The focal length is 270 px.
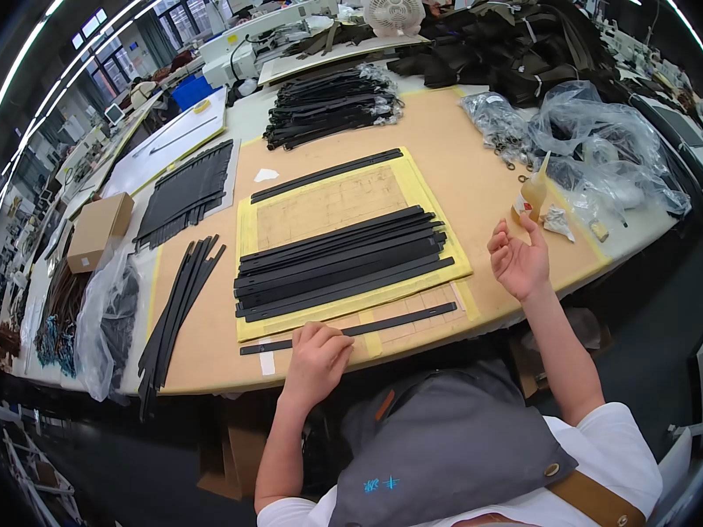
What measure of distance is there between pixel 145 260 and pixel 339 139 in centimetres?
71.4

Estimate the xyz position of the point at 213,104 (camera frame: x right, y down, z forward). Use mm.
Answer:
(-702, -800, 1055)

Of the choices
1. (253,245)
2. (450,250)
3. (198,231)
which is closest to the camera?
(450,250)

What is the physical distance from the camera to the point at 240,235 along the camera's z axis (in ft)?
2.010

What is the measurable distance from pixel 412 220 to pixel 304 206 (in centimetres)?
25.3

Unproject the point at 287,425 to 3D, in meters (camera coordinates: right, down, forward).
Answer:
(-0.094, 0.235, 0.331)

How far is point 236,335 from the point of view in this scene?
48.7 cm

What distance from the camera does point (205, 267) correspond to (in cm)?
59.5

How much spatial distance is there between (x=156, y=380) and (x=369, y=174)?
0.713 m

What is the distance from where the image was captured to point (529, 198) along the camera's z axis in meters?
0.430

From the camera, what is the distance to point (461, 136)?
655 mm

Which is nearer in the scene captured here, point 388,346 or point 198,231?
point 388,346

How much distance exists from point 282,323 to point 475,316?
34.2 cm

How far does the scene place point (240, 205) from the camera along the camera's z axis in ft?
2.185

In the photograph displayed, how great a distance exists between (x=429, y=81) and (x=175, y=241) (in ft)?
3.307

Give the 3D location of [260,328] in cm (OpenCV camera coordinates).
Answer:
(-17.3, 12.4, 48.0)

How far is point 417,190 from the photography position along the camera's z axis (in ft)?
1.891

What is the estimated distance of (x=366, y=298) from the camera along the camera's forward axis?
1.558 feet

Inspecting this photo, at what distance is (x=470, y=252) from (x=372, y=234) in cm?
19.6

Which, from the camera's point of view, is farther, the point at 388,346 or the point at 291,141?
the point at 291,141

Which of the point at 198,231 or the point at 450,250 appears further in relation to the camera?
the point at 198,231

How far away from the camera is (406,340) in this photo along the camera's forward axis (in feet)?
1.400

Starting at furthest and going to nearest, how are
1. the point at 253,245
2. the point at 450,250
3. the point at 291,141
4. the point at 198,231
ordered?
1. the point at 291,141
2. the point at 198,231
3. the point at 253,245
4. the point at 450,250
